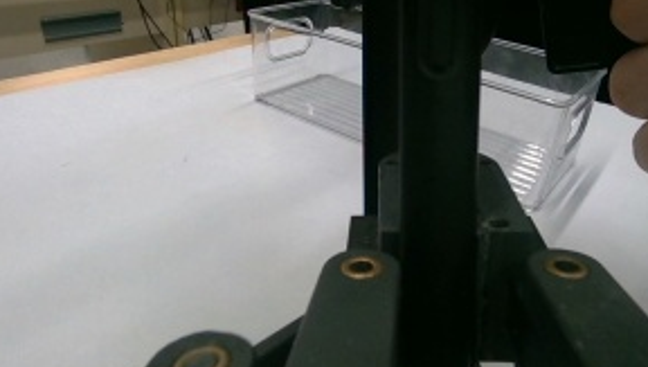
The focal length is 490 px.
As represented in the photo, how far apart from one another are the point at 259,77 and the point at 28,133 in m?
0.164

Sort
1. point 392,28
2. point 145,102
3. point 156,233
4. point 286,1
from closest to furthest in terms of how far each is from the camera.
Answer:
1. point 392,28
2. point 156,233
3. point 145,102
4. point 286,1

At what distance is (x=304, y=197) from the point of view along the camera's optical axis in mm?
296

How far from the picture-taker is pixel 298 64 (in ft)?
1.224

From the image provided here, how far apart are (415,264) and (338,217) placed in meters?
0.203

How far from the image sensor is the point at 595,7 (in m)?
0.136

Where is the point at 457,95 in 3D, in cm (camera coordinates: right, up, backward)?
(2.0, 1.3, -6.9)

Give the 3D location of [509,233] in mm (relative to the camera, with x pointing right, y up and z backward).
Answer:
(30, -8, -76)

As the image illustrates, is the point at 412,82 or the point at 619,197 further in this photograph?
the point at 619,197

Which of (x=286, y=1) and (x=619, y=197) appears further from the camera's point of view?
(x=286, y=1)

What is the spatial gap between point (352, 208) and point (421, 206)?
0.214 meters

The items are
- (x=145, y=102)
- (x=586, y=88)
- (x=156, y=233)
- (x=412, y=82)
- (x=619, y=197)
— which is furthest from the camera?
(x=145, y=102)

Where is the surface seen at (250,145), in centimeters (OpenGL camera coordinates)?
(-5.0, 2.7, -35.3)

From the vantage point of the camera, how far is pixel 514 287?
7.4cm

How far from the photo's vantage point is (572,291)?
6.3cm

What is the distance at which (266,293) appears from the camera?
0.750 feet

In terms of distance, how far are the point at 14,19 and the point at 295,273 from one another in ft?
4.611

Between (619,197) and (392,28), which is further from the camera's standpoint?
(619,197)

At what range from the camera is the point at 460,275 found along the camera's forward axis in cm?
7.7

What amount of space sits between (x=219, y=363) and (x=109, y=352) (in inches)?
6.46

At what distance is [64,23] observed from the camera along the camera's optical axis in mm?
1410

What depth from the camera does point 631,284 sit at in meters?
0.236

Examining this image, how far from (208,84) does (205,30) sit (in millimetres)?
1377
